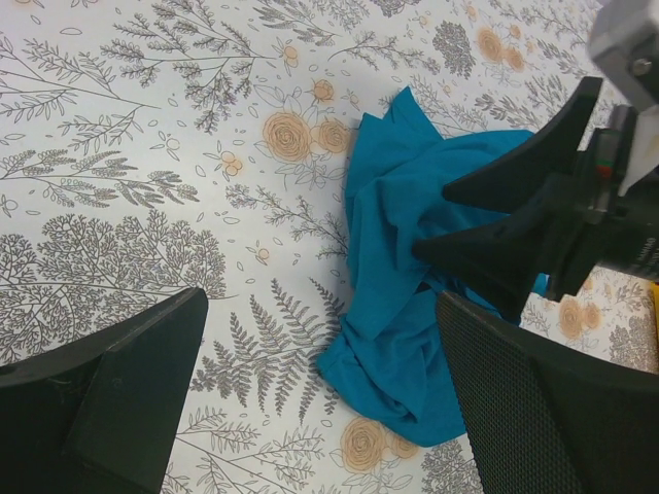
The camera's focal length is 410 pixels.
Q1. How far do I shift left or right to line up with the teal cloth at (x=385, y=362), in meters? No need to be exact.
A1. Maybe 0.05 meters right.

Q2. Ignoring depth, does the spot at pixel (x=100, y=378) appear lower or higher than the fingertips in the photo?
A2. In the photo, the spot at pixel (x=100, y=378) appears lower than the fingertips.

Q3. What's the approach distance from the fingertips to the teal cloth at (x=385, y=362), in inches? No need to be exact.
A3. 2 inches forward.

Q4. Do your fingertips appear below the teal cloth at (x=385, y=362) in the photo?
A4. No.

